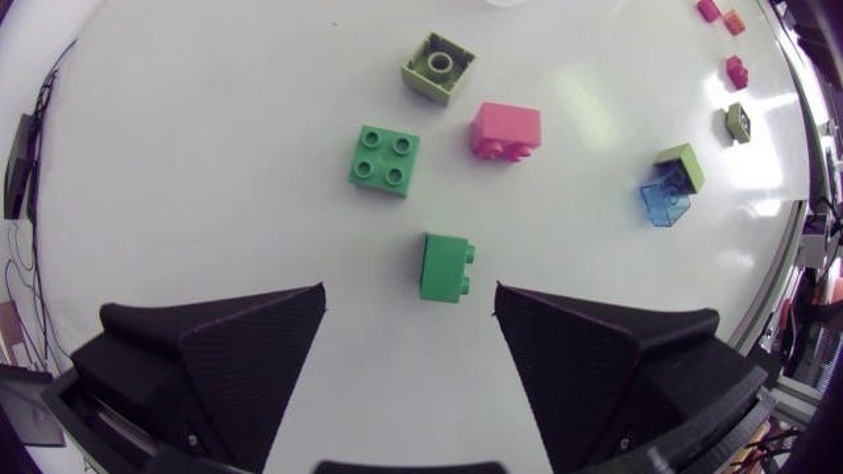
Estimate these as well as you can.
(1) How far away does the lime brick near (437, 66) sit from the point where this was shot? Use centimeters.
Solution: 15.6 centimeters.
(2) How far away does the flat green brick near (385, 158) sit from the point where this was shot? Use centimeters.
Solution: 14.9 centimeters.
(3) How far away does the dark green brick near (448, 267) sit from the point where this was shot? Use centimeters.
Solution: 13.8 centimeters.
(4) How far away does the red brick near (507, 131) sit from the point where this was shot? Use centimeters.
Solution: 13.7 centimeters.
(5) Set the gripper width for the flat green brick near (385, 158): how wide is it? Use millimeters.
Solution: 31 millimeters.
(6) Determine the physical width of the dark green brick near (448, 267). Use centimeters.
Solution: 2.1 centimeters.
